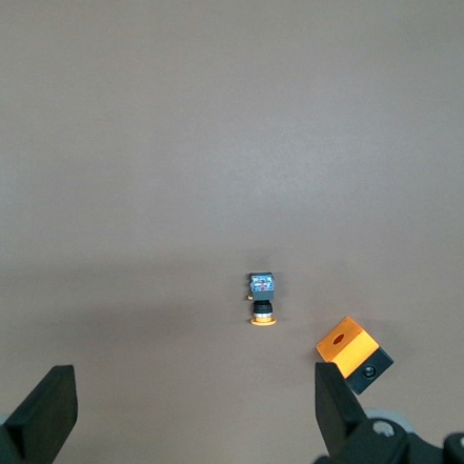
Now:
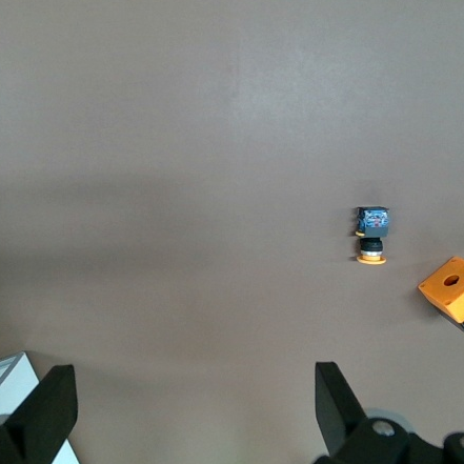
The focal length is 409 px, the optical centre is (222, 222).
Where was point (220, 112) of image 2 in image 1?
[122, 195]
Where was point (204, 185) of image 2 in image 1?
[111, 257]
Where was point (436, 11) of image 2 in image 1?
[298, 106]
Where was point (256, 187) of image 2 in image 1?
[156, 258]
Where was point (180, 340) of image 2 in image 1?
[94, 401]
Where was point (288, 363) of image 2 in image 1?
[198, 424]
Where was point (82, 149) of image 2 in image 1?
[8, 230]
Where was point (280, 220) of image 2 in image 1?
[179, 287]
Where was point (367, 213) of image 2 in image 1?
[254, 278]
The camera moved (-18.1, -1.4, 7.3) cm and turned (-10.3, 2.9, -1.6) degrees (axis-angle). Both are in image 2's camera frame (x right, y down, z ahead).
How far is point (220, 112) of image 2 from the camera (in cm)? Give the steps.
In image 1: (122, 195)
Lens distortion: small
Without the rotation = (122, 195) rotated by (10.3, -2.9, 1.6) degrees = (98, 115)
Parallax in x = 98 - 220 = -122 px
Pixels from centre = 98 - 222 = -124 px
Depth = (focal length * move right - pixels from centre * move ahead) / parallax = (409 * (-18.1) - (-124) * 7.3) / (-122) = (-7402.9 - (-905.2)) / (-122) = -6497.7 / (-122) = 53.3 cm
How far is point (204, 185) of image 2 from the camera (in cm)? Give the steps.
In image 1: (111, 257)
Lens distortion: small
Without the rotation = (111, 257) rotated by (10.3, -2.9, 1.6) degrees = (88, 180)
Parallax in x = 88 - 204 = -116 px
Pixels from centre = 88 - 222 = -134 px
Depth = (focal length * move right - pixels from centre * move ahead) / parallax = (409 * (-18.1) - (-134) * 7.3) / (-116) = (-7402.9 - (-978.2)) / (-116) = -6424.7 / (-116) = 55.4 cm
